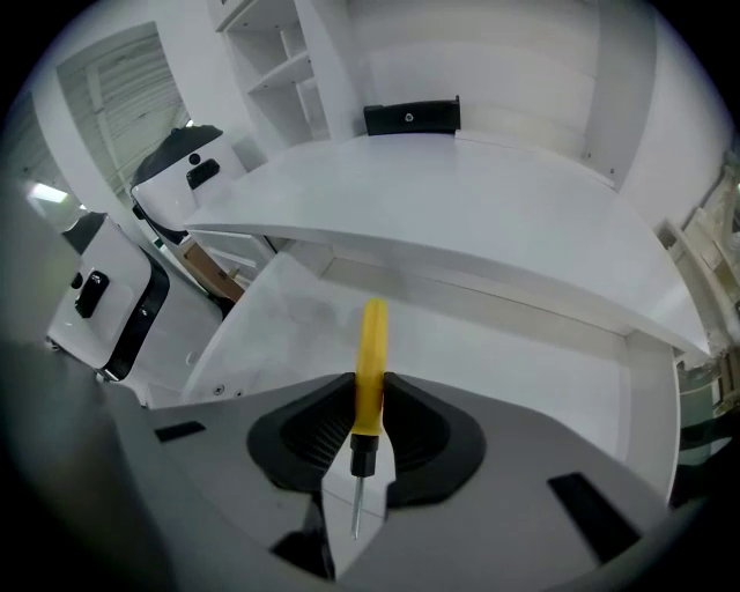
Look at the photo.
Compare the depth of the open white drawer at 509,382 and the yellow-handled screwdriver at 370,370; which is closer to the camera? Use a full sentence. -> Between the open white drawer at 509,382 and the yellow-handled screwdriver at 370,370, the one that comes first in depth is the yellow-handled screwdriver.
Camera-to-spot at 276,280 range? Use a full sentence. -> The depth of the spot at 276,280 is 19.5 cm.
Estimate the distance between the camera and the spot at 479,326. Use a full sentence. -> In this image, the depth of the spot at 479,326 is roughly 19.1 cm.
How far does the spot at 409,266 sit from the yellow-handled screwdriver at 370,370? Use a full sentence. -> The distance separating the yellow-handled screwdriver at 370,370 and the spot at 409,266 is roughly 15.8 cm.
